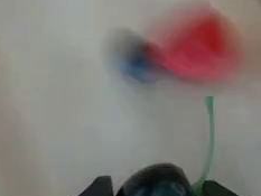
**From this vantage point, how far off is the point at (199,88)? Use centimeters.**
~14.1cm.

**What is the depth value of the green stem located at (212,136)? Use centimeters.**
~13.5cm.

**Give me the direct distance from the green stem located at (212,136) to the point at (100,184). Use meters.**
~0.053m.

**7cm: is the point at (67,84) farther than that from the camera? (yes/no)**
Yes.

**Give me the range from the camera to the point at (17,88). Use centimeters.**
~15.3cm.

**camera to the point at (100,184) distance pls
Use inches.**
~4.0in.

